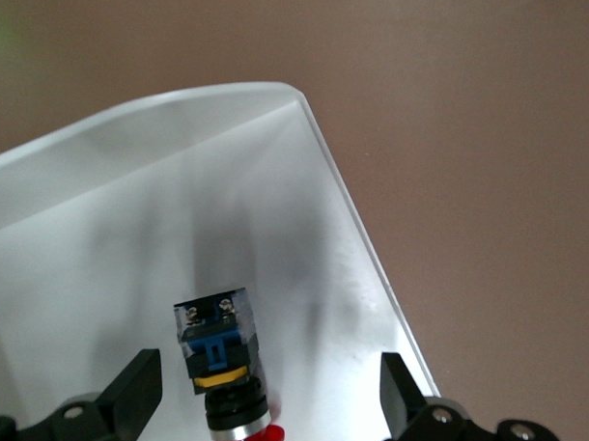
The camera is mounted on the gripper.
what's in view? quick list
white bin, push-button switch, black gripper fingers, brown surface
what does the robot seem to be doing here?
picking or placing a part at a bin
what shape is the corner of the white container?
rounded
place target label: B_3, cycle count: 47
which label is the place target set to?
The place target is set to B_3.
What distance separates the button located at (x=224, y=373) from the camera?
6.6 inches
